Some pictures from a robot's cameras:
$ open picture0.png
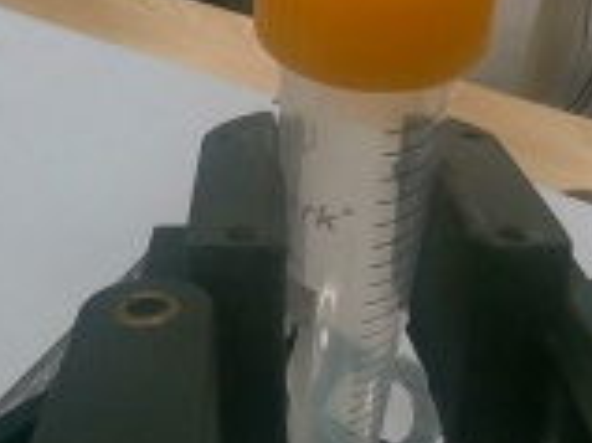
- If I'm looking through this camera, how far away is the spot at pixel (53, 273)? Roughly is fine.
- 281 millimeters
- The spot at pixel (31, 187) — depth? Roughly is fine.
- 316 millimeters
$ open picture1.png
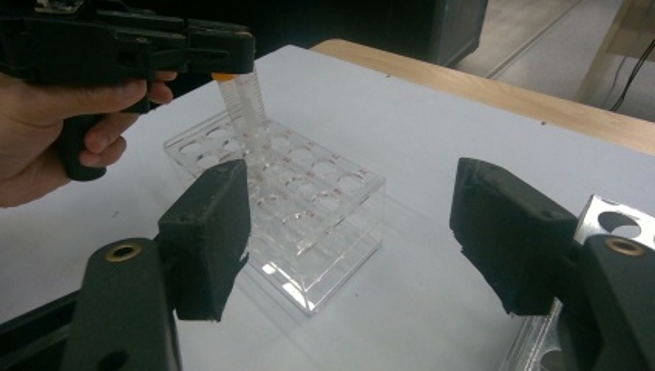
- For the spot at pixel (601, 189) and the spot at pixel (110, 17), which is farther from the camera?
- the spot at pixel (601, 189)
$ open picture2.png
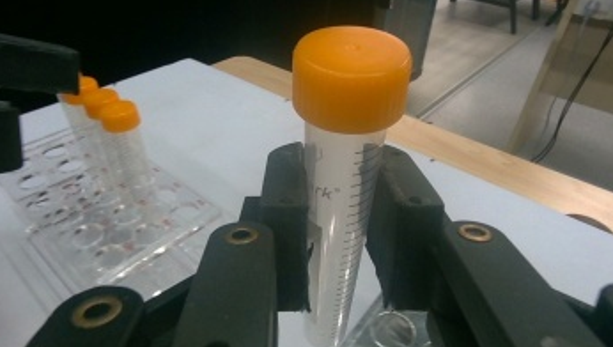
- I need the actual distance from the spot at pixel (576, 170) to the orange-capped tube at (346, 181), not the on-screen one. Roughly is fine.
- 1847 millimeters
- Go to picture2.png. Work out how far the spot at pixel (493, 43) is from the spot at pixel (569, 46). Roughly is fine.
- 1777 millimeters
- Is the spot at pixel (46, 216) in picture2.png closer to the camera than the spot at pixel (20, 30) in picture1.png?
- no
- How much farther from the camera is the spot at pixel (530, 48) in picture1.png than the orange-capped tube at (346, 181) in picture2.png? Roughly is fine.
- 2016 millimeters
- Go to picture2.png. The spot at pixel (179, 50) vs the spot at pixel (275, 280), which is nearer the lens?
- the spot at pixel (275, 280)
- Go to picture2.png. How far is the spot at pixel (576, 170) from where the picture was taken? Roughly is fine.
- 1557 millimeters
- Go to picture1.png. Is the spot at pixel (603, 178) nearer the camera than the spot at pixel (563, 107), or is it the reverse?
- the spot at pixel (603, 178)
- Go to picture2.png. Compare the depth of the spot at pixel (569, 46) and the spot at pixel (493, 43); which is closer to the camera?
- the spot at pixel (569, 46)
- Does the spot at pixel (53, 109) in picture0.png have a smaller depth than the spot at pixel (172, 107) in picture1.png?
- yes
